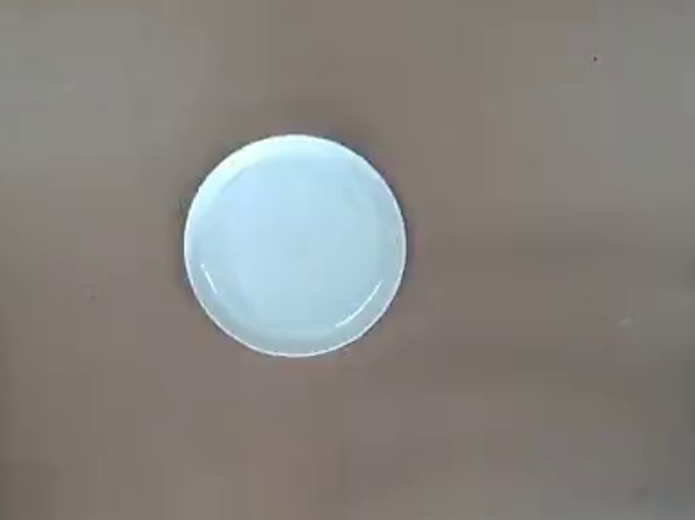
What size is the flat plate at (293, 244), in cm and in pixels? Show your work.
Real size ≈ 18.6 cm
Edge pixels: (183, 245), (407, 245)
Apparent size = 407 − 183 = 224 px
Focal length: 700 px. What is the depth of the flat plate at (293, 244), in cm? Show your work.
Depth = focal length × real size / apparent size = 700 × 18.6 / 224 = 58.1 cm
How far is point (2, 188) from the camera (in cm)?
58.8
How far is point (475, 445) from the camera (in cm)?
65.2
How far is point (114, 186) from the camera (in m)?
0.59
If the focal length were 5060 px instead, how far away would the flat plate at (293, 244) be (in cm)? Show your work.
Depth = focal length × real size / apparent size = 5060 × 18.6 / 224 = 420.2 cm
